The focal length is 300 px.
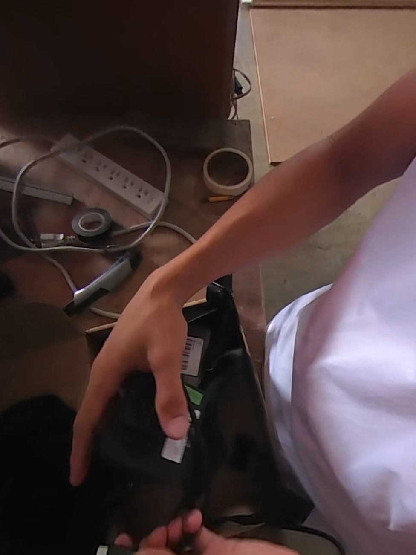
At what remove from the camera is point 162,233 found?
1.734ft

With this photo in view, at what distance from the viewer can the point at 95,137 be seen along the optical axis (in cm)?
57.7

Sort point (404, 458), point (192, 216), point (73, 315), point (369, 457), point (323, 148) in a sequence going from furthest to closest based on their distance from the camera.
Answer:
1. point (192, 216)
2. point (73, 315)
3. point (323, 148)
4. point (369, 457)
5. point (404, 458)

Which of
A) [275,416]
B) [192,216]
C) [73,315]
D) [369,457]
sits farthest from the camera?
[192,216]

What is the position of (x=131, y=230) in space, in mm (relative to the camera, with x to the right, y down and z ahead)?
(-136, -82, 534)

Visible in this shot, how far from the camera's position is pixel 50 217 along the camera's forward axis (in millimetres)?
547

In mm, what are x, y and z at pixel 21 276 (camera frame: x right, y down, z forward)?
(-313, -3, 507)

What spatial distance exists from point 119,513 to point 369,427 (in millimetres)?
268

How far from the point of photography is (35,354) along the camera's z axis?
0.42 metres

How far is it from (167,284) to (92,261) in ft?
0.93

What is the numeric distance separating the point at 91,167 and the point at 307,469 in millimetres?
565

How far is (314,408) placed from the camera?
297 mm

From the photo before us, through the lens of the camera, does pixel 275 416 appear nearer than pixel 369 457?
No

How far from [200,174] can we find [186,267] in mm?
345

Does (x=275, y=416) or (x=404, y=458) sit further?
(x=275, y=416)

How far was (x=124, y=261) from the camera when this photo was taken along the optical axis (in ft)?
1.61

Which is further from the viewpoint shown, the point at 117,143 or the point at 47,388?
the point at 117,143

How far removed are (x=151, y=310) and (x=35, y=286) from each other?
340 millimetres

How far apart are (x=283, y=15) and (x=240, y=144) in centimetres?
236.5

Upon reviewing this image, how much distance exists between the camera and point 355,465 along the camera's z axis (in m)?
0.25

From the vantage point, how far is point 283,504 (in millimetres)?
359

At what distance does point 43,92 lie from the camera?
621 millimetres

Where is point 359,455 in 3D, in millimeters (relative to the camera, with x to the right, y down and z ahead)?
(126, 148, 251)
